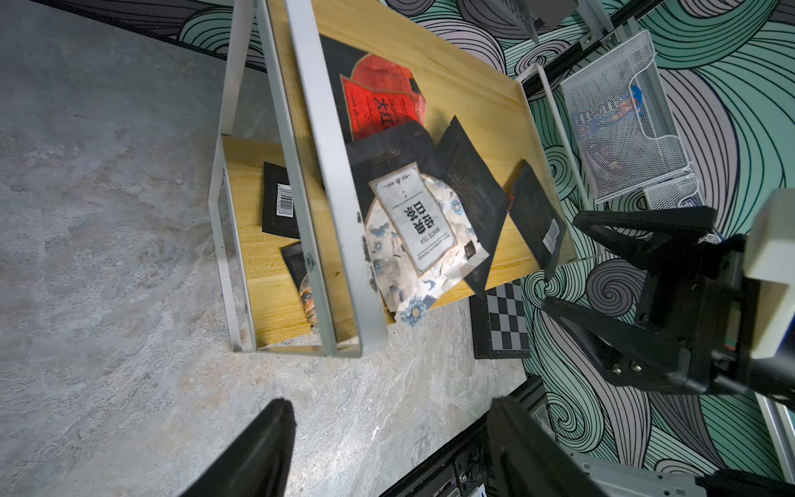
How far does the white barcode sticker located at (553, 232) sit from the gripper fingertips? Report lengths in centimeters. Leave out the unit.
24.9
